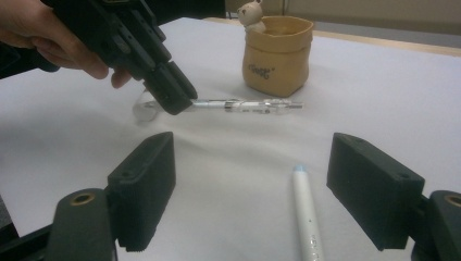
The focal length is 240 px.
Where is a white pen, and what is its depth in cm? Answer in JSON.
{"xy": [306, 215], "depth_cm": 15.9}
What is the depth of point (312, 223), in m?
0.15
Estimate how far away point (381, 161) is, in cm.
7.4
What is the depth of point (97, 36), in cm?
16.7
